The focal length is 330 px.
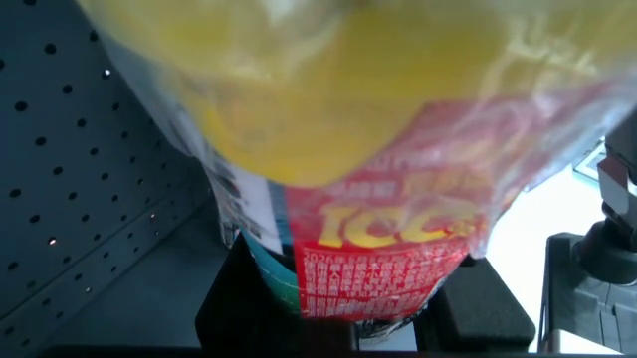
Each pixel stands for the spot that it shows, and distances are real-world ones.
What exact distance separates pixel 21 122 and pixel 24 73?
3.0 cm

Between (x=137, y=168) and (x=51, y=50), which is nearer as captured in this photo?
(x=51, y=50)

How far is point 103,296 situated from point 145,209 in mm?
91

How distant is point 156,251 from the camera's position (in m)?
0.350

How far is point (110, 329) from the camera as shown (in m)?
0.302

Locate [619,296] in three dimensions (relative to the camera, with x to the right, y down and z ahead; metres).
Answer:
(0.470, 0.175, 0.512)

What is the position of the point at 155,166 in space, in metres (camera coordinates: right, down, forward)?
(-0.153, -0.017, 0.306)

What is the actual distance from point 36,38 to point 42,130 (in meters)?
0.056

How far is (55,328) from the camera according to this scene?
0.278 m

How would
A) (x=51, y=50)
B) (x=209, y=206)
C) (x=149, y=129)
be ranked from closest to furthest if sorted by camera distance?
(x=51, y=50) < (x=149, y=129) < (x=209, y=206)

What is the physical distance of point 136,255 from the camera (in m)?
0.332

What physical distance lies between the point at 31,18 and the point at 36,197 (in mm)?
114

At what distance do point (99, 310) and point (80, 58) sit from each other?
227 millimetres

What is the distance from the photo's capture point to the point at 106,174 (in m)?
0.266

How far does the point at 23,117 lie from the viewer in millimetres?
195

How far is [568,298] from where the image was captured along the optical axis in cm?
51.3

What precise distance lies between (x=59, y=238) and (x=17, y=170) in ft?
0.220

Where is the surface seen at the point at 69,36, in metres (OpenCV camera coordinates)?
(-0.154, -0.091, 0.199)

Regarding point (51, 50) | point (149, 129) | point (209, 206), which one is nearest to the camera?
point (51, 50)

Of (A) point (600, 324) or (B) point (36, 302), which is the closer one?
(B) point (36, 302)

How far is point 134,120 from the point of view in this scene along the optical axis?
10.49 inches

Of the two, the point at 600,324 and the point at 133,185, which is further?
the point at 600,324

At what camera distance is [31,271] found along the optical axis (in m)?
0.240
